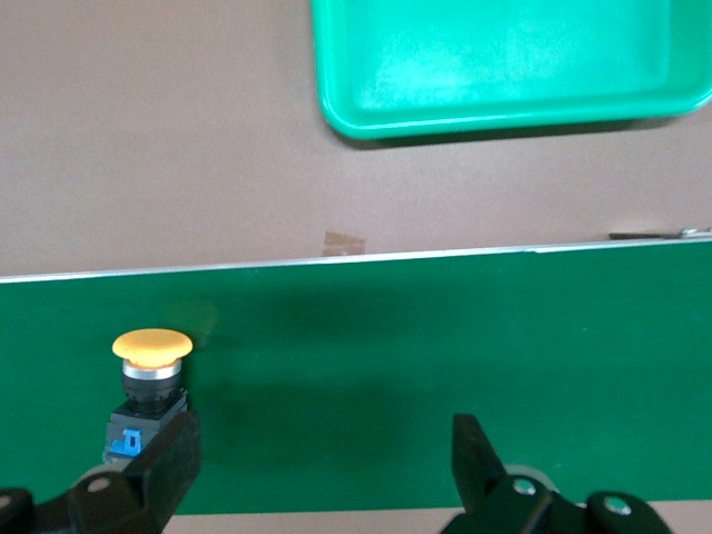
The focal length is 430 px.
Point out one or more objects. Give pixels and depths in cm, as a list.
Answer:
- green tray (445, 125): 27.1 cm
- dark-green belt (445, 335): 24.1 cm
- yellow button (150, 377): 22.8 cm

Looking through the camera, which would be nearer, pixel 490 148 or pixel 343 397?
pixel 343 397

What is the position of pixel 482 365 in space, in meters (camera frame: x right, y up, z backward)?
(0.069, -0.054, -0.242)

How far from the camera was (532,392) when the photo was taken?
242 millimetres

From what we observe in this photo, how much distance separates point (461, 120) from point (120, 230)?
253 mm

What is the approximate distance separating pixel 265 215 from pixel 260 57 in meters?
0.109

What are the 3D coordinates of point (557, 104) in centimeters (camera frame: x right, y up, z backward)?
(12.9, 10.7, -27.8)

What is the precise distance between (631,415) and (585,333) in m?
0.055

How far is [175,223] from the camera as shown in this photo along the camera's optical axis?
0.313 meters

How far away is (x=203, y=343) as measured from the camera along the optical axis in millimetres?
248

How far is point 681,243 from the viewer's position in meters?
0.229

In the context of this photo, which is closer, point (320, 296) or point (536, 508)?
point (536, 508)

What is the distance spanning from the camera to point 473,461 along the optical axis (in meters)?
0.121

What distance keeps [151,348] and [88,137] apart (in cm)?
18.0

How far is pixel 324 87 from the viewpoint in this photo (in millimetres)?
274

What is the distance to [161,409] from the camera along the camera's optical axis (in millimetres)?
233

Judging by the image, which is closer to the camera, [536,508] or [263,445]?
[536,508]

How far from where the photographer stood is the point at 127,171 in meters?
0.310
